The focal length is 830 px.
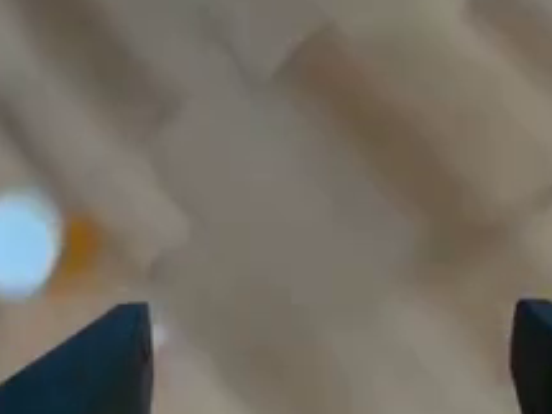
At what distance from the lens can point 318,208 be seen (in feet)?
1.394

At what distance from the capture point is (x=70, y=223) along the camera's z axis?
438 millimetres

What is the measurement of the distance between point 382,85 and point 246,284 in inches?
4.89

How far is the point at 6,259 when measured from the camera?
37.7 centimetres

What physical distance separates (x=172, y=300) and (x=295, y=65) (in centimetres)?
13.8

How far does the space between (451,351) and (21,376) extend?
13.95 inches

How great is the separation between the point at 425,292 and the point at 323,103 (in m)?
0.110

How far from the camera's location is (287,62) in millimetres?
433

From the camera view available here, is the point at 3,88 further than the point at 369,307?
Yes

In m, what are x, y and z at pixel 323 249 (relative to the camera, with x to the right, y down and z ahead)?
(0.024, 0.021, 0.423)

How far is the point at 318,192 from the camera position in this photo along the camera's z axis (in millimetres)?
426

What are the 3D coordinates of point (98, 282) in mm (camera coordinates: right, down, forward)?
(-93, 39, 433)

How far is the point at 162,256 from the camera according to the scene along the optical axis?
0.431 metres

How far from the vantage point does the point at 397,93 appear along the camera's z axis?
1.398 ft

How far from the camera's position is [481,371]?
0.410m

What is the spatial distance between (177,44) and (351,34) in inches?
3.64

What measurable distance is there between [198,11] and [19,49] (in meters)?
0.101

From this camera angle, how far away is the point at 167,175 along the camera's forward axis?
43.4 centimetres

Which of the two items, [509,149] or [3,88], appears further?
[3,88]

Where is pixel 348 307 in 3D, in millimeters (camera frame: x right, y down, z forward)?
(37, 51, 419)
